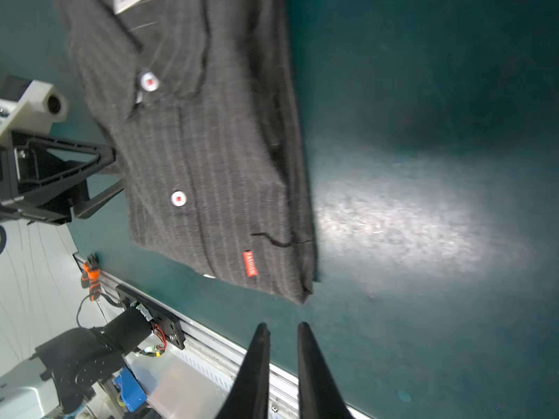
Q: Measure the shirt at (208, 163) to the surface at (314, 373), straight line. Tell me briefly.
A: About 14.3 cm apart.
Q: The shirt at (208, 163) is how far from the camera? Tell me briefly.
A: It's 17.2 cm away.
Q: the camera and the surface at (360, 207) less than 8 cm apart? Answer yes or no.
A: No
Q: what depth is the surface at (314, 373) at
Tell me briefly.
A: That's 6.9 cm.
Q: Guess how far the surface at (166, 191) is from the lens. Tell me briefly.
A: Estimated at 19.6 cm.
